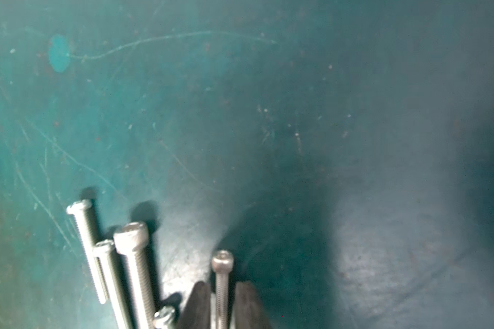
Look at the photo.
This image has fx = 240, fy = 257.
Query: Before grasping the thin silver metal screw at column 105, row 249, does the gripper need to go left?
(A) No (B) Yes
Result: B
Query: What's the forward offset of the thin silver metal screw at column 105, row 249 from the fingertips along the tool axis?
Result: 0.015 metres
